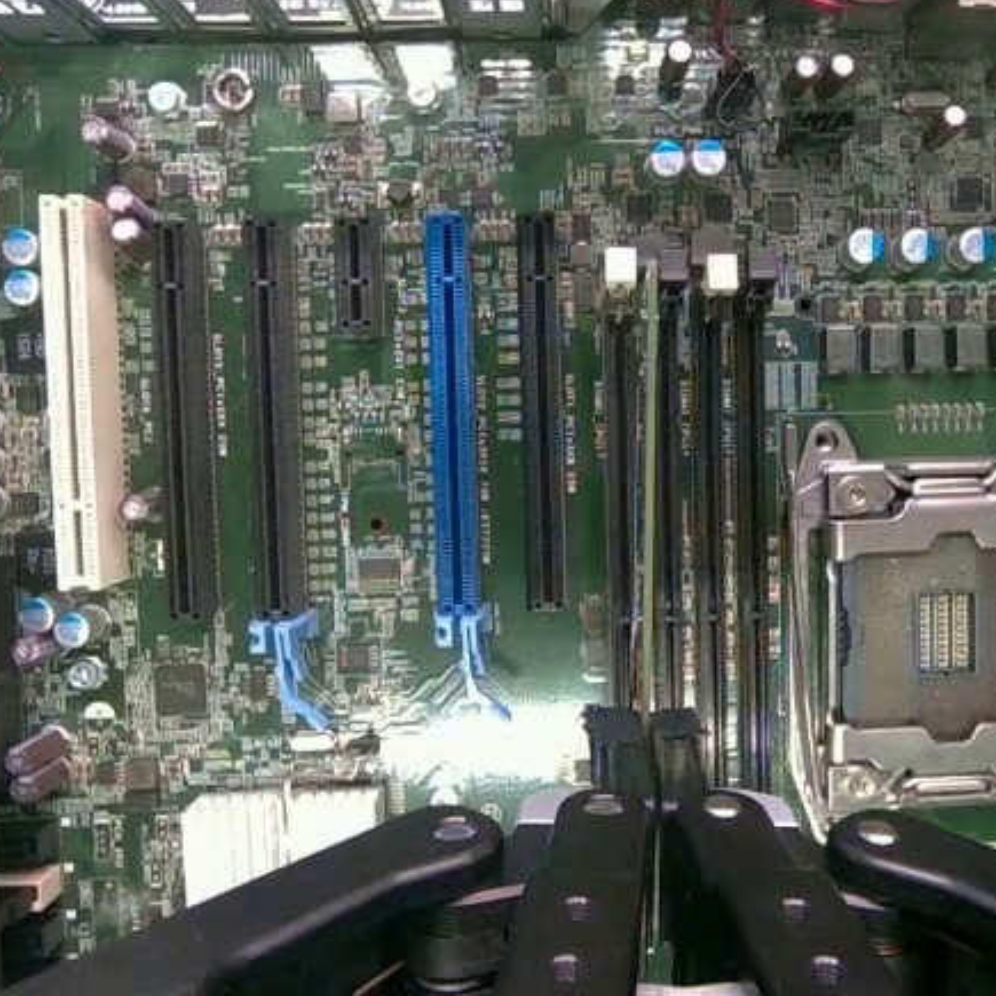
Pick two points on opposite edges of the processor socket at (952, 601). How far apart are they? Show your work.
Actual size ≈ 8.3 cm
Edges: (950, 461), (956, 802)
Size in the image = √((956 − 950)² + (802 − 461)²) = 341 px
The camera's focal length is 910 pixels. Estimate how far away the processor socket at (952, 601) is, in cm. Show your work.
Depth = focal length × actual size / size in the image = 910 × 8.3 / 341 = 22.1 cm
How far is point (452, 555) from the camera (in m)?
0.21
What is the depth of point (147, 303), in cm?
20.8
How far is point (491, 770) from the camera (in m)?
0.22
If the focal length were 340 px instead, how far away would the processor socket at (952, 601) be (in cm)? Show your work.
Depth = focal length × actual size / size in the image = 340 × 8.3 / 341 = 8.3 cm
